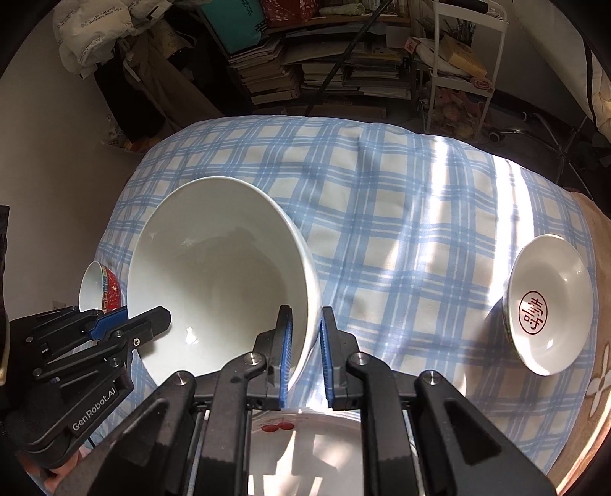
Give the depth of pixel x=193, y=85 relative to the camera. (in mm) roughly 683 mm
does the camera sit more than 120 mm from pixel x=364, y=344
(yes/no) yes
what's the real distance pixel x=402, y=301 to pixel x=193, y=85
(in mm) roughly 1016 mm
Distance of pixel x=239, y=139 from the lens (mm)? roughly 305 mm
